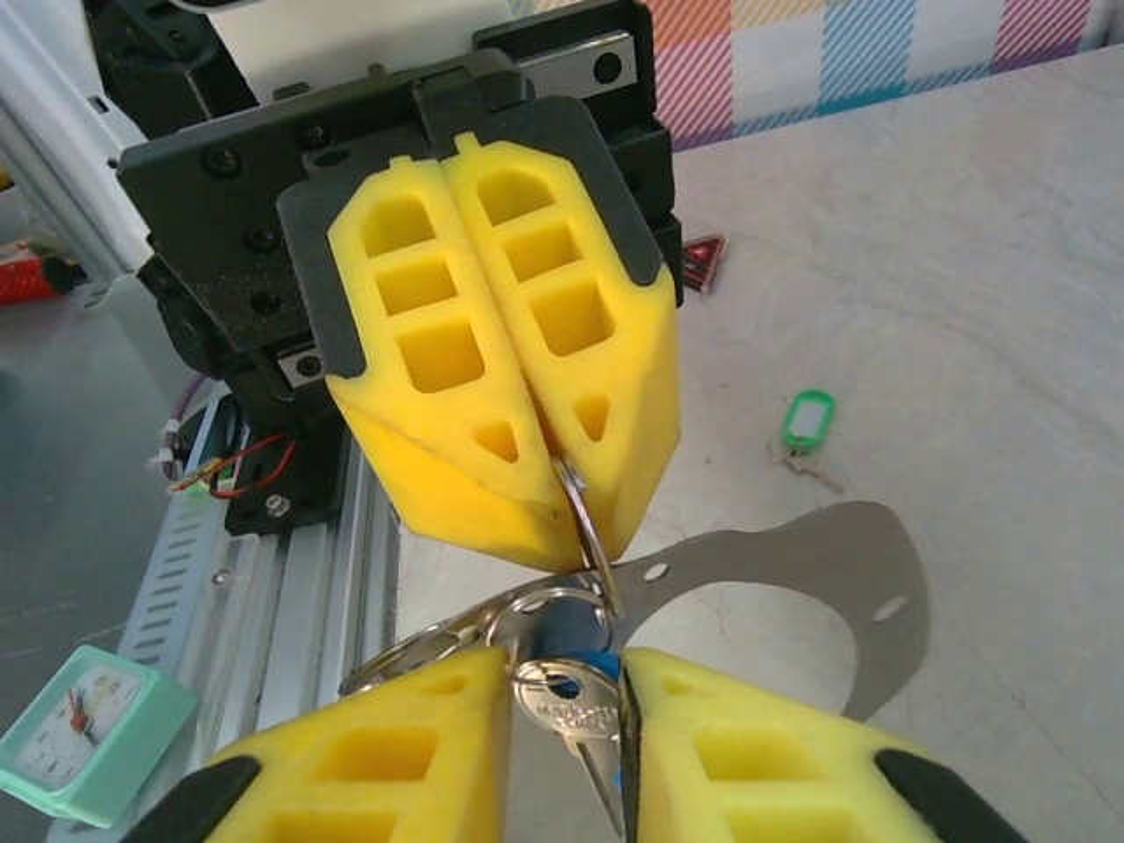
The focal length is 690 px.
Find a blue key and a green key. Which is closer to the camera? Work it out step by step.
Blue key: pixel (606, 664), depth ≈ 10.0 cm
Green key: pixel (806, 422), depth ≈ 37.6 cm
Depths: 10.0 < 37.6
Closer: blue key
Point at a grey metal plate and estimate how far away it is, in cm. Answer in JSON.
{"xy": [843, 580], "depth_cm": 31.2}
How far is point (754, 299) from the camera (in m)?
0.47
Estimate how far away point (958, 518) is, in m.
0.32
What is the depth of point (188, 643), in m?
0.36
